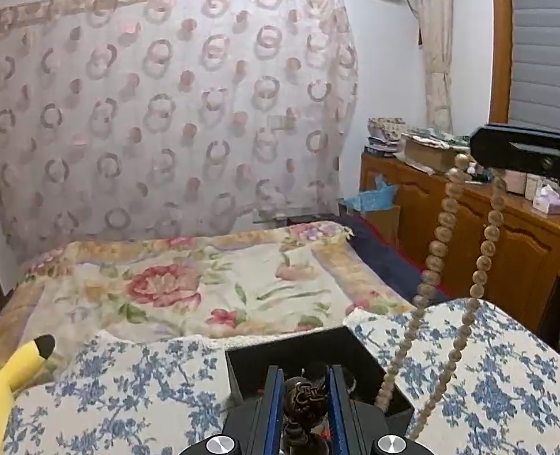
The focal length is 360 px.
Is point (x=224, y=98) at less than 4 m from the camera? yep
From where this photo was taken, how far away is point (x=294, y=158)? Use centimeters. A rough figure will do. It's about 221 cm away.
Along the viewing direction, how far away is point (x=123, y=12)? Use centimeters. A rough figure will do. I'd estimate 161 cm.
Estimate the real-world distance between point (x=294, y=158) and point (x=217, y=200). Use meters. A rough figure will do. It comes to 0.54 m.
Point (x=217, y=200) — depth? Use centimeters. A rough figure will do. The depth is 216 cm.
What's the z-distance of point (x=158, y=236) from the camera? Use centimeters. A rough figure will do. Its depth is about 210 cm.
